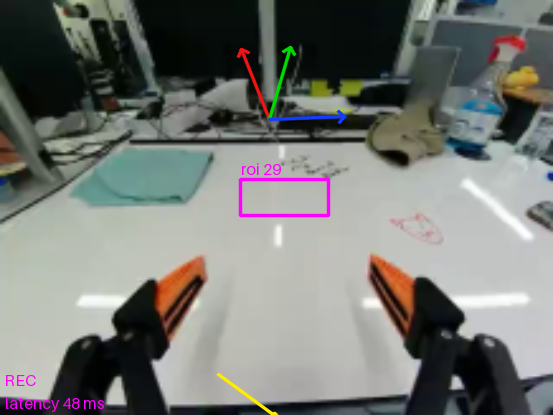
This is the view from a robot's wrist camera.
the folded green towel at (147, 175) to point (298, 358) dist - 0.451 meters
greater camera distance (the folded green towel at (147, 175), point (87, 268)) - The folded green towel at (147, 175)
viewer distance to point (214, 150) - 0.589 meters
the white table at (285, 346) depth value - 0.210 meters
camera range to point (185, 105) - 0.723 meters
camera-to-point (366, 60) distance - 0.646 meters
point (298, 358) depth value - 0.202 meters
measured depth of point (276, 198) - 0.411 meters
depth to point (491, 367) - 0.087 meters
